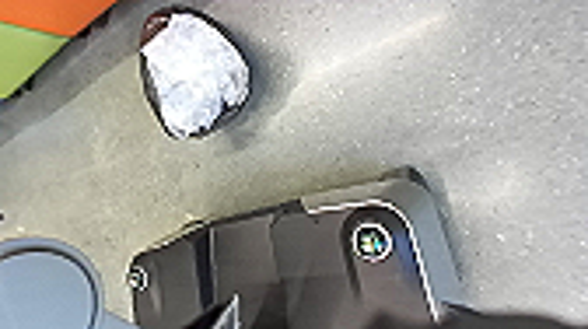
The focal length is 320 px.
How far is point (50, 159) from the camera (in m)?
1.406
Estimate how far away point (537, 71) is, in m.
0.565
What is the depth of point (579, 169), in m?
0.543
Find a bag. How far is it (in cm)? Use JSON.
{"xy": [197, 78], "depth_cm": 72.7}
